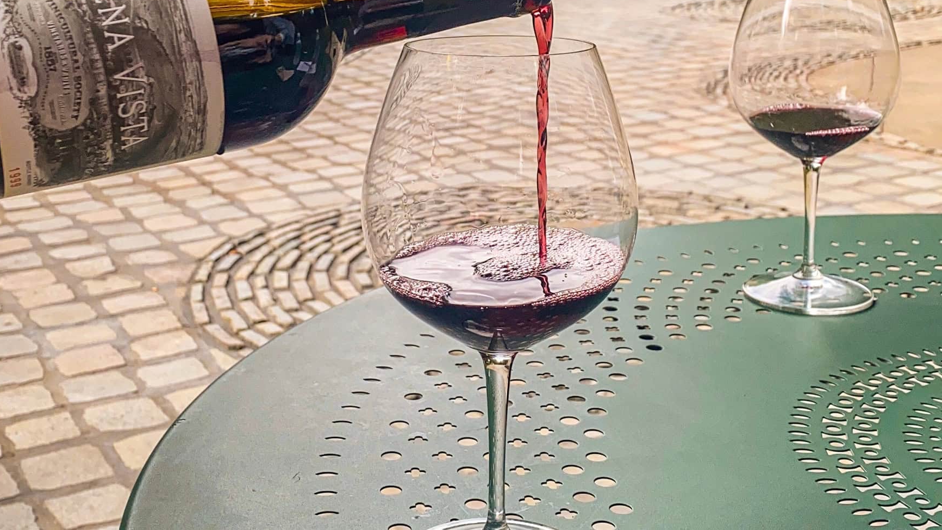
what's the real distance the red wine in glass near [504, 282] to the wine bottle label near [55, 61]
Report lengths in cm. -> 18.3 centimetres
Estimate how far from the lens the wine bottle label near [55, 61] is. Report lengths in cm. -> 64.3 centimetres
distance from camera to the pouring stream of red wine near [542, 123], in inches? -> 24.6 inches
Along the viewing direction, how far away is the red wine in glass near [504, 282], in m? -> 0.638 metres
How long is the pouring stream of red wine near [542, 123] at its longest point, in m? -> 0.103 metres
